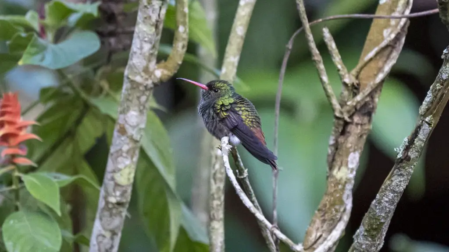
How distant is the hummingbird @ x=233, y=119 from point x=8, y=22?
~253 millimetres.
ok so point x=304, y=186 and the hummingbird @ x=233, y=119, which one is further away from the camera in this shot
Point x=304, y=186.
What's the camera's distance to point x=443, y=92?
~387 millimetres.
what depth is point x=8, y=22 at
~585 millimetres.
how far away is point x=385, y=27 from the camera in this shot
~504 millimetres.
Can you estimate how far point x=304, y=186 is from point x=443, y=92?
~307 millimetres.
